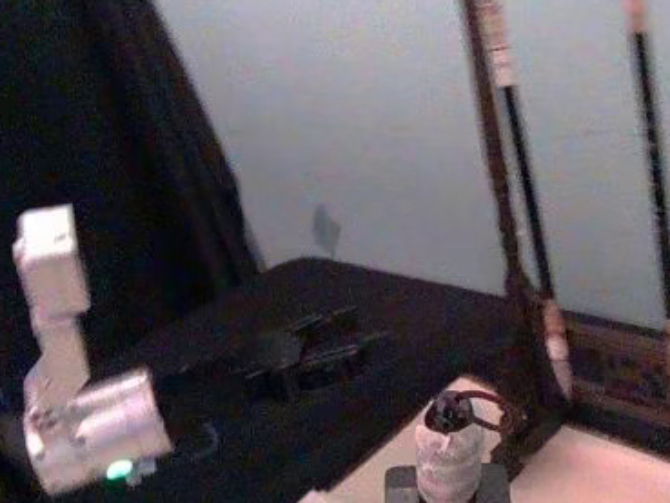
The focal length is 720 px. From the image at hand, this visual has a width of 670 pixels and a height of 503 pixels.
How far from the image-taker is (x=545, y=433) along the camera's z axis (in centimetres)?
51.2

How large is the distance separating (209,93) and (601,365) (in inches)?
29.21

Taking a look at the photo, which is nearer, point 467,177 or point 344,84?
point 467,177

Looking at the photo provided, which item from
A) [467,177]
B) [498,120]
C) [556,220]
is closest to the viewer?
[498,120]

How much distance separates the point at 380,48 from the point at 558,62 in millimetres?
213

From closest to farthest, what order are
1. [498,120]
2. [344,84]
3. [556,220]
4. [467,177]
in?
[498,120] → [556,220] → [467,177] → [344,84]

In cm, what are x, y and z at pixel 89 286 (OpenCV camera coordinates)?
(-33.9, 4.9, 103.6)

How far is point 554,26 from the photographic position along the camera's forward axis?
1.812 ft

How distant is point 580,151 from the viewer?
0.59m

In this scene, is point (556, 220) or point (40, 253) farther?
point (556, 220)

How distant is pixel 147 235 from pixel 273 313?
0.957ft

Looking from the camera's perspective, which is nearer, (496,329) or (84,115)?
(496,329)

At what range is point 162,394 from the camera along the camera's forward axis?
1.500ft

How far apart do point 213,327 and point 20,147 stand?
34.8cm

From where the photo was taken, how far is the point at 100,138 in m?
1.02

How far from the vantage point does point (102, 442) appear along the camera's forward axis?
440mm

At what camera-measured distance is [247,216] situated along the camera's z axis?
1.13m

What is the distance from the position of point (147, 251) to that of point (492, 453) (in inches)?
28.09

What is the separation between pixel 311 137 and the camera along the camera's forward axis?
892mm

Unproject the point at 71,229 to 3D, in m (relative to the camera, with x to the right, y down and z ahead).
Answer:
(-0.129, -0.011, 0.367)

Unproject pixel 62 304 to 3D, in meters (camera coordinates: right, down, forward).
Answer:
(-0.133, 0.026, 0.367)

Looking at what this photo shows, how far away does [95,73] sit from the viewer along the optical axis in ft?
3.32

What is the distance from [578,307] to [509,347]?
21.5 centimetres
